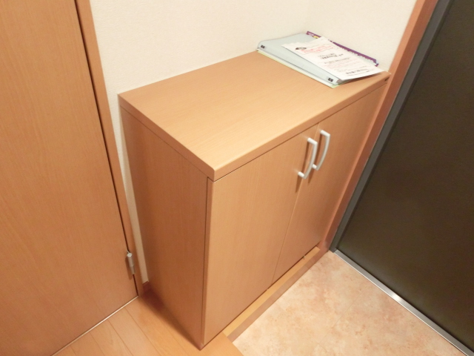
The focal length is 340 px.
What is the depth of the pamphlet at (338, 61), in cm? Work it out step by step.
Opposite edges: (282, 45), (382, 71)
Physical span ≈ 33.7 cm
Apparent span = sqrt((382 - 282)^2 + (71 - 45)^2) = 103 px
Depth = focal length * physical span / apparent span = 340 * 33.7 / 103 = 111.2 cm
